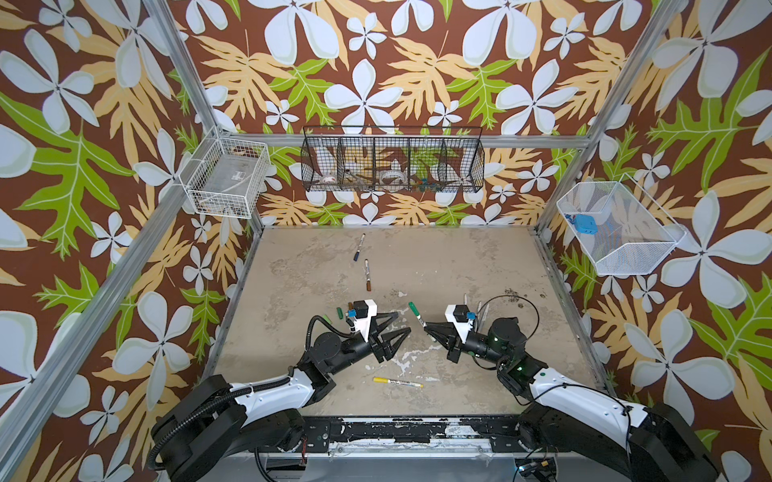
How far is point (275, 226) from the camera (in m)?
1.259
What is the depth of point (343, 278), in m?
1.072
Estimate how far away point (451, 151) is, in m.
0.963
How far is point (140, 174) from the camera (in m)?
0.650
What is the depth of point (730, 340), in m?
0.560
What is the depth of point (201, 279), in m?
0.880
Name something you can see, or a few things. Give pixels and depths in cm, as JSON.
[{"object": "white mesh basket", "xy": [624, 231], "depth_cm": 82.1}, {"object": "blue object in basket", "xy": [584, 224], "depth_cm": 86.9}, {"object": "black base rail", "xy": [358, 434], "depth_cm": 76.3}, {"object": "white wire basket", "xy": [225, 176], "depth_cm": 87.2}, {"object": "black wire basket", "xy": [340, 158], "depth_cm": 97.6}]
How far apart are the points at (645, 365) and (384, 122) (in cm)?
98.1
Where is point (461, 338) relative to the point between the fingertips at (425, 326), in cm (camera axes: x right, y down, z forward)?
7.4, 0.8, -7.8
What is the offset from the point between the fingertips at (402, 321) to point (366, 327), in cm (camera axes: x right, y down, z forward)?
-8.5, -0.3, -7.0
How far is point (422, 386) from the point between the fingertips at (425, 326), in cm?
20.2
